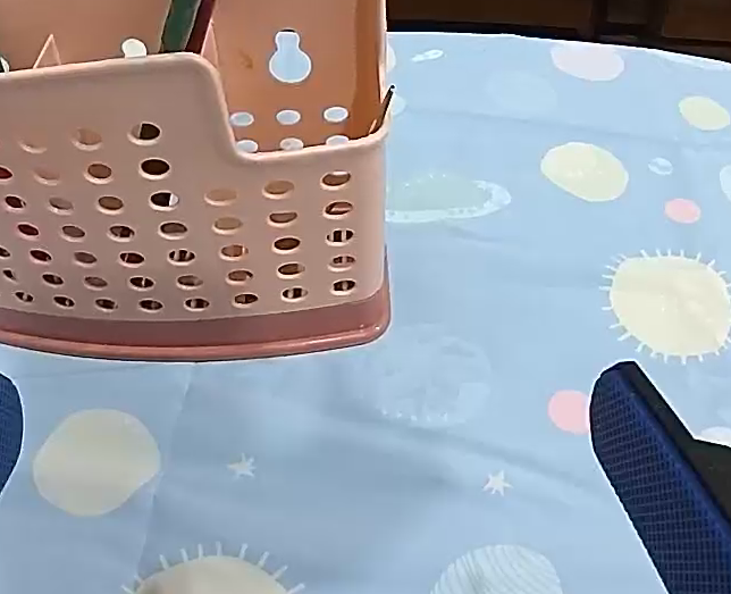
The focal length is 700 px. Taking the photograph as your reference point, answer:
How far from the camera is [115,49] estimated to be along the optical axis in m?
0.244

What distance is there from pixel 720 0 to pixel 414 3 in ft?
1.204

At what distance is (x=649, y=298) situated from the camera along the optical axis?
306mm

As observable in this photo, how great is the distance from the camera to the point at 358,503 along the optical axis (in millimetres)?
253

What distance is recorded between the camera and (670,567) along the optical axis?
3.27 inches

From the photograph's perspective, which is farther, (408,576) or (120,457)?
(120,457)

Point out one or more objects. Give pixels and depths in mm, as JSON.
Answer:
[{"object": "pink perforated utensil holder", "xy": [133, 200], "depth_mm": 222}, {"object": "blue patterned tablecloth", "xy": [417, 441], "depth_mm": 267}]

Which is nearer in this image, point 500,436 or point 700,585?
point 700,585

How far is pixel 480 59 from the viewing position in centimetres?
42.0

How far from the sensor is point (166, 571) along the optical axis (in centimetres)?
23.5

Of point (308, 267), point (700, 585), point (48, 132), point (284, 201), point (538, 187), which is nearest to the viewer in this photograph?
point (700, 585)

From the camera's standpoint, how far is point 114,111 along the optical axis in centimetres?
19.2

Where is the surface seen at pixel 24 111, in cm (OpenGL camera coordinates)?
(-10.3, 5.3, -18.9)

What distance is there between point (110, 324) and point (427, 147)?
189mm

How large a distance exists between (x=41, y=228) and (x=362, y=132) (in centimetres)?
12.5

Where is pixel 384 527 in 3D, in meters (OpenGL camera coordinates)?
(0.008, -0.084, -0.246)

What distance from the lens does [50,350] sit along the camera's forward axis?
0.956 ft

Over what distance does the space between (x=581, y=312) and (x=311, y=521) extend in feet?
0.480
